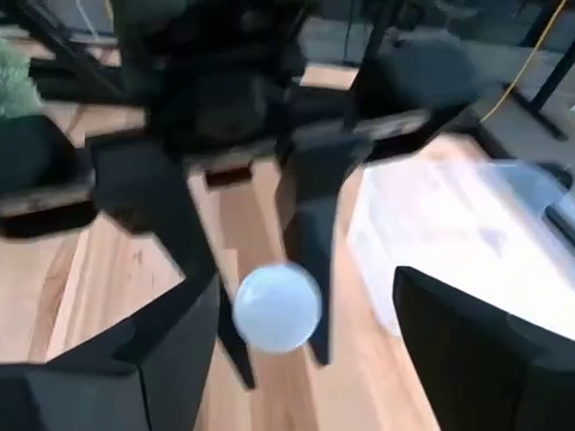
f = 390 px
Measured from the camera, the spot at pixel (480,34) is 327.5cm away.
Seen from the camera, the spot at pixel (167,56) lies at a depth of 12.0cm.
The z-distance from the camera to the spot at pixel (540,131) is 267.9cm.
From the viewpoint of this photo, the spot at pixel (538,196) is 38.7cm away.
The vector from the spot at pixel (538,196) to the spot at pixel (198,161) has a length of 37.4cm.
